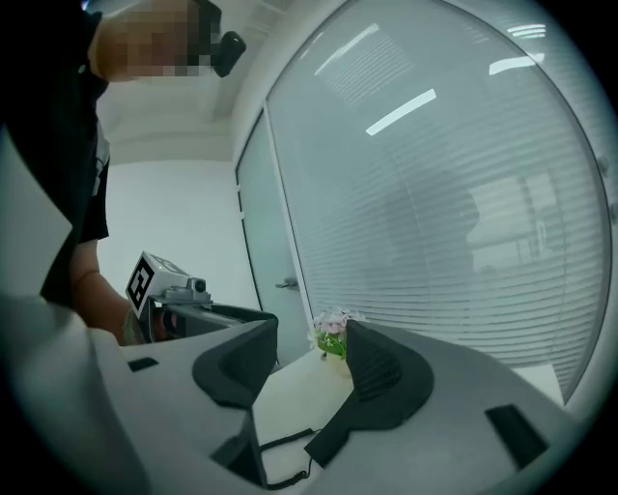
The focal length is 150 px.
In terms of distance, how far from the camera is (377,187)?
0.407 meters

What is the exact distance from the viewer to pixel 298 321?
2.874 feet

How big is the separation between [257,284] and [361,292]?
1.200 metres

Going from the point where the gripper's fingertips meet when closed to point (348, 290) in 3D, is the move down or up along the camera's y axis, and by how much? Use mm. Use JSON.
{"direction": "down", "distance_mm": 119}

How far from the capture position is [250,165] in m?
1.181

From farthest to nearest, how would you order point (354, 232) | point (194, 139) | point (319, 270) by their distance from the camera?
point (194, 139) → point (319, 270) → point (354, 232)

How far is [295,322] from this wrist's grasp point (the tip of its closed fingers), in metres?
0.934

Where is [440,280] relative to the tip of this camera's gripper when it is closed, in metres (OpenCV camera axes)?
(0.350, 0.037, 0.197)

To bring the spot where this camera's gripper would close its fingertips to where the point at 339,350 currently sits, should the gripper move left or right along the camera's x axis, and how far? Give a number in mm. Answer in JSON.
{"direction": "right", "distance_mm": 95}

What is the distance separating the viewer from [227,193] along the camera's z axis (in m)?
1.494

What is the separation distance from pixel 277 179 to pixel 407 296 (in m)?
0.832

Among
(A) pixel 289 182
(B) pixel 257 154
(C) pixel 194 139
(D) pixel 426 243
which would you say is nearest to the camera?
(D) pixel 426 243

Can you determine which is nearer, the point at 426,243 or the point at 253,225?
the point at 426,243

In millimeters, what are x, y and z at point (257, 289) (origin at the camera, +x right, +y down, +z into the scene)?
(-565, 457, 1469)

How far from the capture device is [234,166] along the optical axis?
5.024 ft

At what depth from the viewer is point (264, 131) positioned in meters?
0.914

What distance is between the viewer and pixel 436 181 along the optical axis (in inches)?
10.96

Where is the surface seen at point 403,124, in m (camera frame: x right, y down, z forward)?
(0.263, -0.347, 0.299)

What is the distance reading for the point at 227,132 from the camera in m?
1.720

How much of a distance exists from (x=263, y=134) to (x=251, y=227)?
80.8 centimetres

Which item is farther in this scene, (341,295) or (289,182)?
(289,182)

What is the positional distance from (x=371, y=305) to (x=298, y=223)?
49.1 centimetres

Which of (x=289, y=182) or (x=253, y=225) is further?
(x=253, y=225)

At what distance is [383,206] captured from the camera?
0.403m

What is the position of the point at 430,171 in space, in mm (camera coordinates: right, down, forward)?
(305, -191, 285)

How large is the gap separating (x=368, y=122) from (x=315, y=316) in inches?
34.21

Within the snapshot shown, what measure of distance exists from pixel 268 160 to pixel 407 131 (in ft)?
2.820
